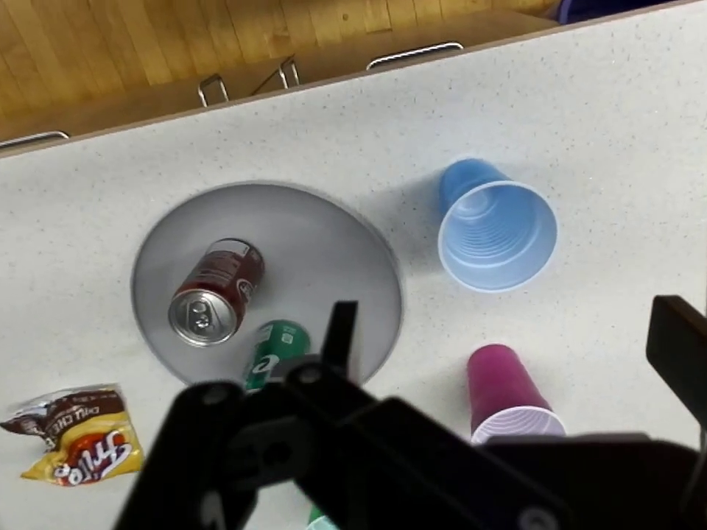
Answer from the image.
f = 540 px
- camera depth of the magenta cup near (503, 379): 51 cm
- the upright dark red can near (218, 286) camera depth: 44 cm
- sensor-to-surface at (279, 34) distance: 124 cm
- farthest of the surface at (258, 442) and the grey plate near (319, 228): The grey plate near (319, 228)
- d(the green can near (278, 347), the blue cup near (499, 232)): 23 cm
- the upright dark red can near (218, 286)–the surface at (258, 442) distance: 35 cm
